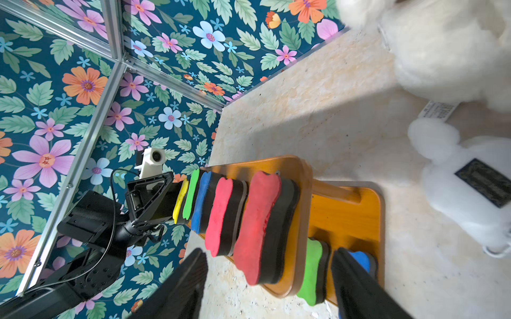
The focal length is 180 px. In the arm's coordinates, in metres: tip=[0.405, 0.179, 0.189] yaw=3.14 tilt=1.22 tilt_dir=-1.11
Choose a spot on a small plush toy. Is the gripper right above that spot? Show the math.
Small plush toy: at (465, 187)
Going straight down, the gripper lands at: (394, 264)
Error right in the image ≈ 0.080 m
Error up in the image ≈ 0.046 m
Image right, in the arm's axes = (cos(yaw), sin(yaw)) = (cos(3.14), sin(3.14)) = (-1.000, 0.002)
Image up, in the arm's axes = (-sin(yaw), cos(yaw)) = (-0.002, -1.000)
Move = error right × image right + error up × image up = 0.080 × (-1.000, 0.002) + 0.046 × (-0.002, -1.000) = (-0.080, -0.046) m
Target = tip + move = (0.405, 0.179) + (-0.080, -0.046) = (0.325, 0.133) m
Length of the move = √((-0.080)² + (-0.046)²) = 0.092 m
Lined up (within 0.02 m)? 0.092 ≥ 0.02, so no
